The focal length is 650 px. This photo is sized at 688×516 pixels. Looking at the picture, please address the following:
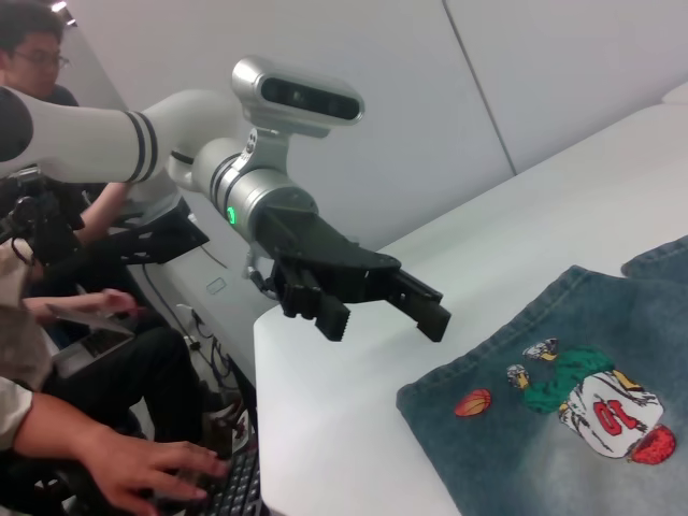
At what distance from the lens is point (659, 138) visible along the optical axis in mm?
728

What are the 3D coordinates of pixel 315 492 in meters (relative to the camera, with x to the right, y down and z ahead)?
(-0.024, 0.160, 0.448)

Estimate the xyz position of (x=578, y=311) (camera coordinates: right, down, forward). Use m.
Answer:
(0.164, 0.037, 0.473)

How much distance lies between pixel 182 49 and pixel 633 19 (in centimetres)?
54.8

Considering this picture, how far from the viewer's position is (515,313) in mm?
532

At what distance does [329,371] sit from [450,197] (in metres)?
0.35

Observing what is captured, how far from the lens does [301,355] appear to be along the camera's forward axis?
2.202ft

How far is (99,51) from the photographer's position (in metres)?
0.73

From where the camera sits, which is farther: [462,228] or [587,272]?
[462,228]

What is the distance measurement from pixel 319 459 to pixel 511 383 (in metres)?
0.15

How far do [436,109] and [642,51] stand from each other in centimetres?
27.1

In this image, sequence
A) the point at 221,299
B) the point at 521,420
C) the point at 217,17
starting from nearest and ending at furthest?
the point at 521,420 → the point at 217,17 → the point at 221,299

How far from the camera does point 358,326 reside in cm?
66.8

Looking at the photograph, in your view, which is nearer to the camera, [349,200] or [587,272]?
[587,272]

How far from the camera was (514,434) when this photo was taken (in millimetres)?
395

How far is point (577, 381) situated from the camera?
0.41m

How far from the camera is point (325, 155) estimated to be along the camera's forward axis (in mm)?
813

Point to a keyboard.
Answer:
[231,485]
